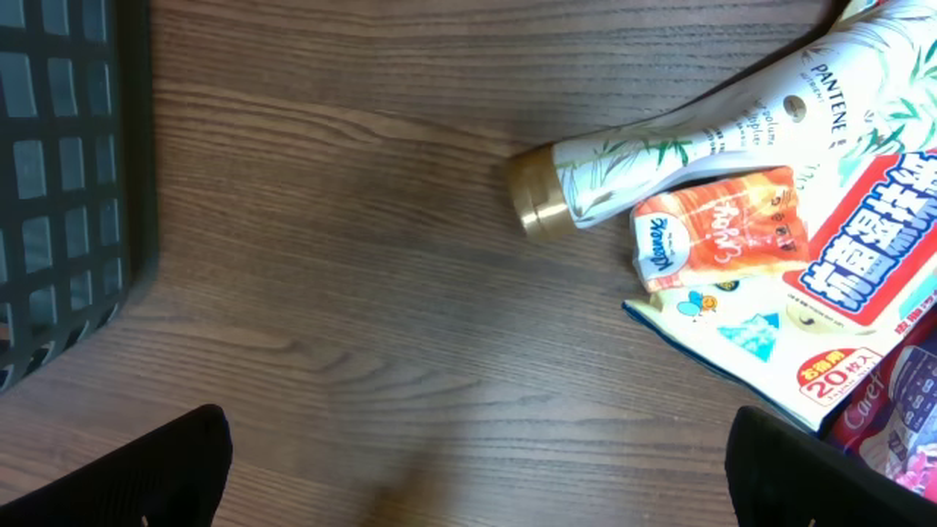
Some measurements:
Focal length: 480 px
If x were measured leftward from the right edge, which of the white Pantene tube and the image centre would have the higher x, the centre or the object?
the centre
If this photo were mirrored left to right, would the white Pantene tube end up on the right half?
no
